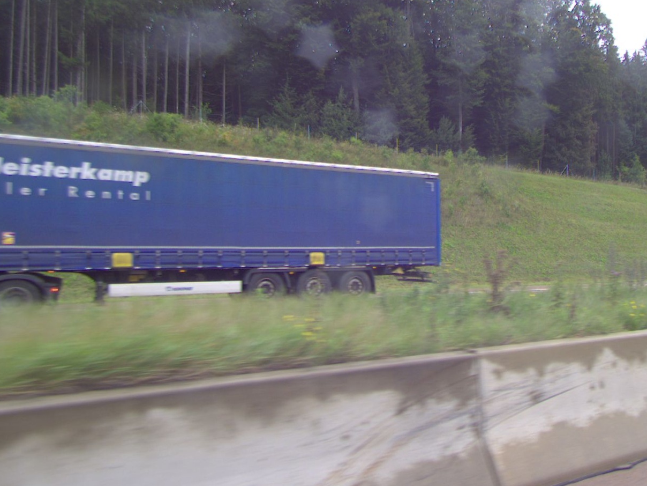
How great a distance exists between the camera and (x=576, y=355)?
139 inches

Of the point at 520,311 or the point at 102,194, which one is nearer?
the point at 520,311

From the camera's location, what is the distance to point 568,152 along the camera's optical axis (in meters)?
66.7

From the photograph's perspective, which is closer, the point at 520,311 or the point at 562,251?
the point at 520,311

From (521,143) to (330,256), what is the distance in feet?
189

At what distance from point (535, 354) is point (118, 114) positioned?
4324 centimetres

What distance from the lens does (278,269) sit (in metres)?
15.2

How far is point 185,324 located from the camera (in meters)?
3.37

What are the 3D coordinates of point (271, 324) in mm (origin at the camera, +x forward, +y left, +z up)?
(3256, 301, -469)

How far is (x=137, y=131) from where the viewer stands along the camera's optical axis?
4155cm

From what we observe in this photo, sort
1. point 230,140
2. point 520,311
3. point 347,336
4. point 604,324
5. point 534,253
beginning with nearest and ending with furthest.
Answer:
point 347,336 → point 604,324 → point 520,311 → point 534,253 → point 230,140

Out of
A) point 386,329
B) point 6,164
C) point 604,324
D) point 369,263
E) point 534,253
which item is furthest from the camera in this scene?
point 534,253

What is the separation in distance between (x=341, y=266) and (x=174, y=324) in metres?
12.3

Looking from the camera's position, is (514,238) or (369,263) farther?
(514,238)

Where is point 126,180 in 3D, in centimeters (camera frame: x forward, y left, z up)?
(1339, 467, 144)

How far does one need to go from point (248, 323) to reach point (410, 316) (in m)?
1.22

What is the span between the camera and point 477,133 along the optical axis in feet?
233

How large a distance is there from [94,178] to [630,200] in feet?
191

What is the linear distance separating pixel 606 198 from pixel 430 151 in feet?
65.6

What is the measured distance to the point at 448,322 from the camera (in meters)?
3.70

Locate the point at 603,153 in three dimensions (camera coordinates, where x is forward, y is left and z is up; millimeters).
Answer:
(73744, -41627, 12763)

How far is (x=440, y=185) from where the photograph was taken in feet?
56.1

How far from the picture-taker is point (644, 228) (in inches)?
1835
